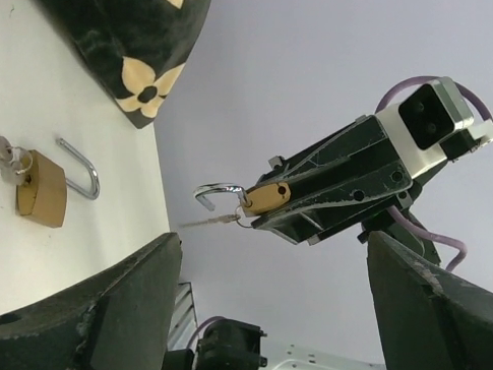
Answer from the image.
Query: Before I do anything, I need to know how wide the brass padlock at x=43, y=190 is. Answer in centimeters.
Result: Around 4.0 centimeters across.
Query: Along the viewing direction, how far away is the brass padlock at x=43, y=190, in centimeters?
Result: The brass padlock at x=43, y=190 sits about 32.1 centimeters away.
